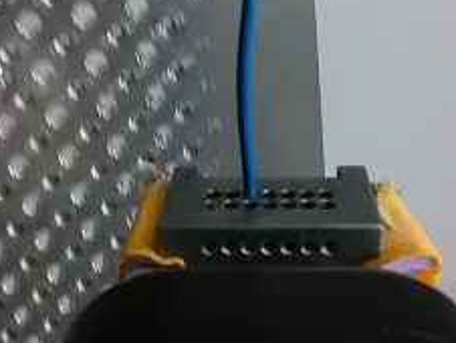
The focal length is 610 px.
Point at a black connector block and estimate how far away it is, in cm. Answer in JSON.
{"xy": [311, 224], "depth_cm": 10.6}
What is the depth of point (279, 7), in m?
0.249
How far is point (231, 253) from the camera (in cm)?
10.8
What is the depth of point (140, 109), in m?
0.254
